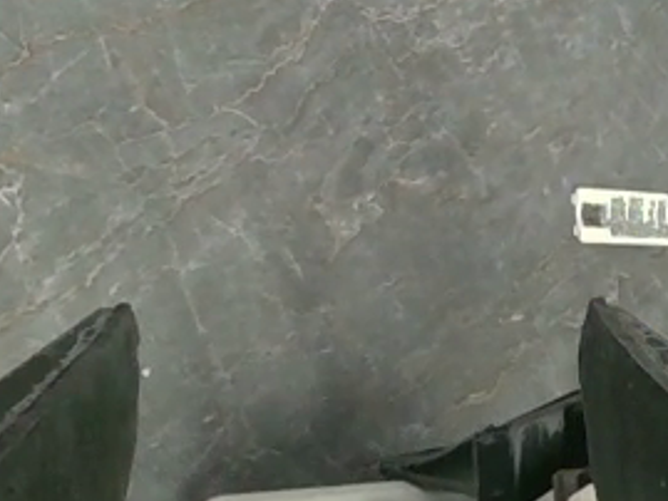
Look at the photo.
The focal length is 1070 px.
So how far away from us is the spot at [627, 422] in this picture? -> 123 mm
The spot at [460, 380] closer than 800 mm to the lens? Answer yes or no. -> yes
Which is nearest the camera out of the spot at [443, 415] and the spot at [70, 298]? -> the spot at [70, 298]
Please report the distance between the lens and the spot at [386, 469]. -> 370 mm
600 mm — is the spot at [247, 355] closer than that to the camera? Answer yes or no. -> yes
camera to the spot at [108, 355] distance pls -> 130 mm
